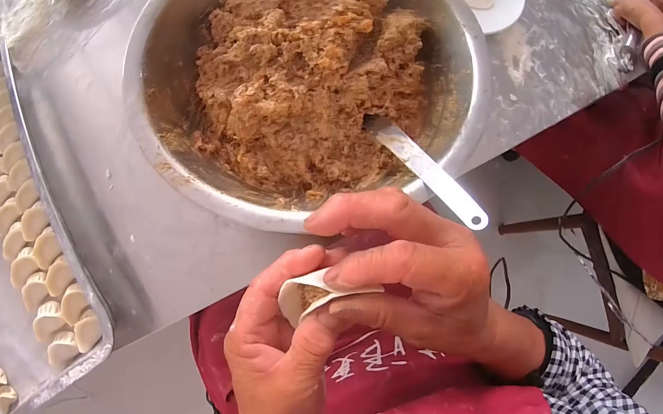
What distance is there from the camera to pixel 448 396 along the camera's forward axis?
7.01 inches

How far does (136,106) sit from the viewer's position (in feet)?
0.72

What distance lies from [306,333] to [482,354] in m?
0.12

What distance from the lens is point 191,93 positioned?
283 millimetres

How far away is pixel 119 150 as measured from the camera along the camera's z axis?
11.72 inches

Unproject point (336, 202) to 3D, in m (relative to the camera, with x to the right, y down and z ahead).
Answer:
(0.003, -0.002, 0.163)

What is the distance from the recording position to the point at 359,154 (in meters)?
0.30

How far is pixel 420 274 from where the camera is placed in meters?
0.15

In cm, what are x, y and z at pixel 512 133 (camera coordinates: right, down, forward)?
(19.4, -8.2, 32.2)

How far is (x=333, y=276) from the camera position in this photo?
0.535ft

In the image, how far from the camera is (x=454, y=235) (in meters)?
0.17

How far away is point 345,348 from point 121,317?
22.9 cm

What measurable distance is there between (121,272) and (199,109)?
0.584 ft

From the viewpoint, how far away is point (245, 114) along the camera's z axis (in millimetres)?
239

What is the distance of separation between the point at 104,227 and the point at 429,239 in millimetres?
305

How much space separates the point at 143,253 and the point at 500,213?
906mm

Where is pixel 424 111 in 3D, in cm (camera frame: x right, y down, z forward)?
(8.5, -8.7, 29.4)
